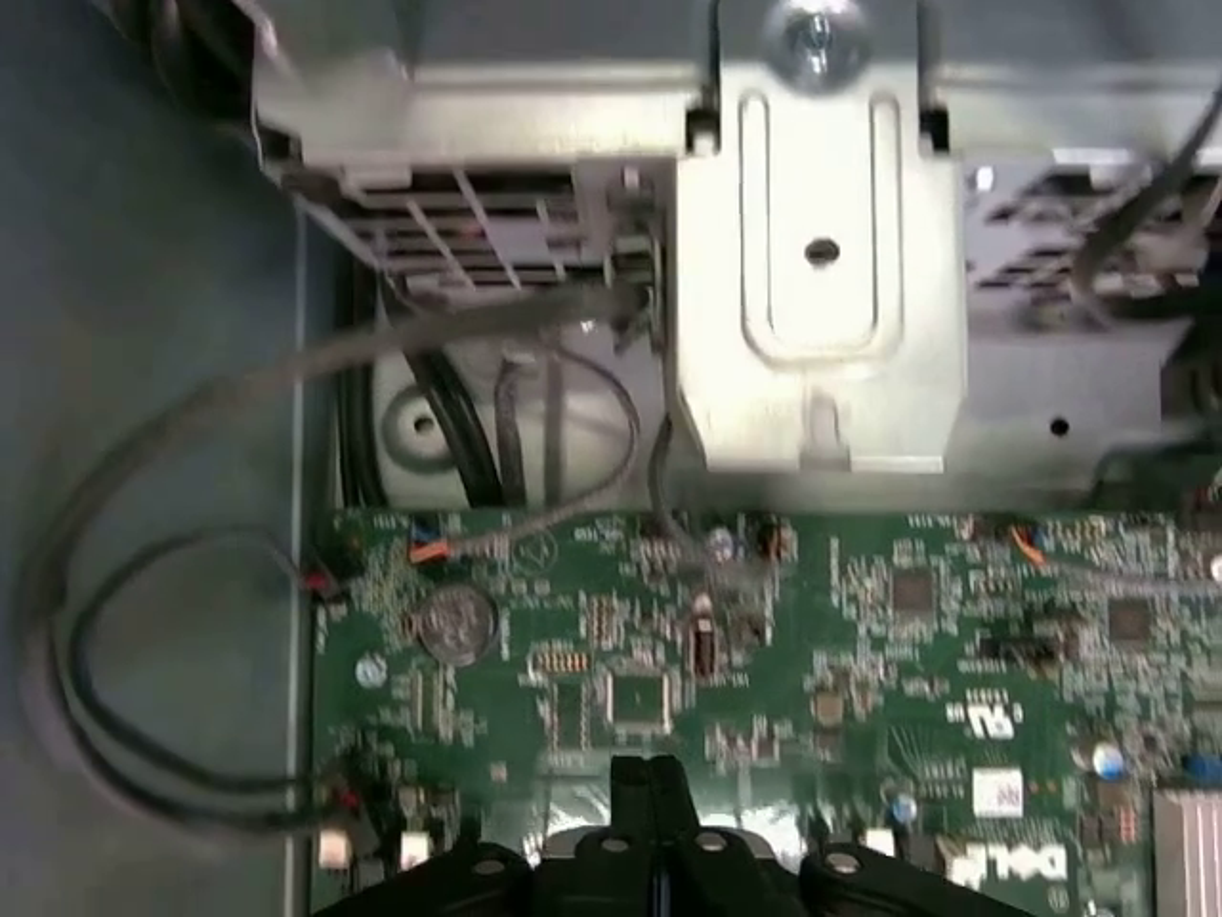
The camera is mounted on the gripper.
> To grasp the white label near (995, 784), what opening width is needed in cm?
1.3cm, roughly.
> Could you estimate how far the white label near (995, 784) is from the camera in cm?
That's 20.0cm.
